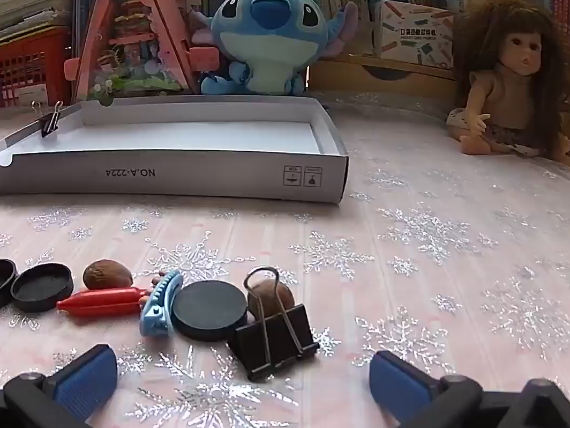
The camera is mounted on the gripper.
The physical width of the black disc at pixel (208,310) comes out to 3.3 cm.
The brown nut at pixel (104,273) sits 18.1 cm from the camera.
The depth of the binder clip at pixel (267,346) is 15.6 cm.
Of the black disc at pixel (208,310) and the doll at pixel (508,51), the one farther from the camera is the doll.
